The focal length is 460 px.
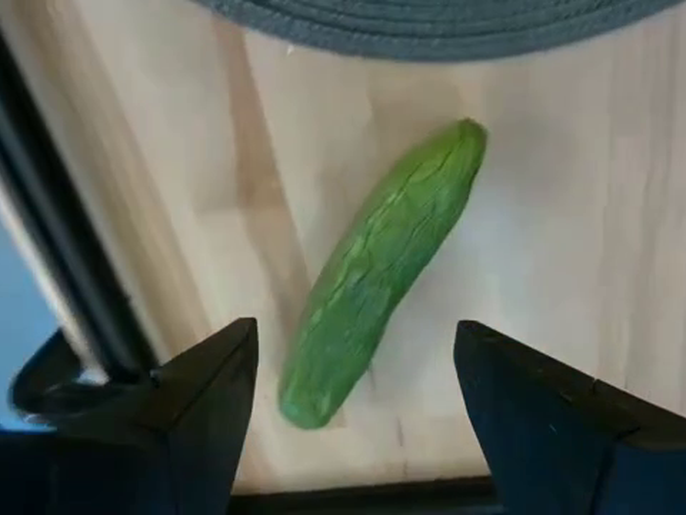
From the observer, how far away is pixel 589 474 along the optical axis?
65mm

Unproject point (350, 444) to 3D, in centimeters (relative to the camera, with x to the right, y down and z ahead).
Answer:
(0.4, 10.7, 26.4)

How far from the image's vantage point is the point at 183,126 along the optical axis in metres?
0.19

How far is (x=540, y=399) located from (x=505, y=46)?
0.14m

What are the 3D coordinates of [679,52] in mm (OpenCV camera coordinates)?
(121, -74, 171)

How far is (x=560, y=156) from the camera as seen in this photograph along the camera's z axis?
0.19 metres

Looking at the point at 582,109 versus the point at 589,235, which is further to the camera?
the point at 589,235

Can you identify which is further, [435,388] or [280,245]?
[435,388]

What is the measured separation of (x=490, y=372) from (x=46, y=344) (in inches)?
9.58

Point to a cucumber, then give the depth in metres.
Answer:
(380,268), 0.178 metres

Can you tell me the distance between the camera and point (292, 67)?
178 millimetres

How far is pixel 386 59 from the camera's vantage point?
176 millimetres

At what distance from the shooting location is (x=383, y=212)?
16.9 centimetres

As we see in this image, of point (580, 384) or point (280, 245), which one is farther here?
point (280, 245)

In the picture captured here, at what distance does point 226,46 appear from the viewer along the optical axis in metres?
0.17

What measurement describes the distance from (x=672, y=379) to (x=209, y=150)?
246 millimetres

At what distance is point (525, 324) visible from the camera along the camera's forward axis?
22.2cm

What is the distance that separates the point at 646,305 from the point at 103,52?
25.6 cm
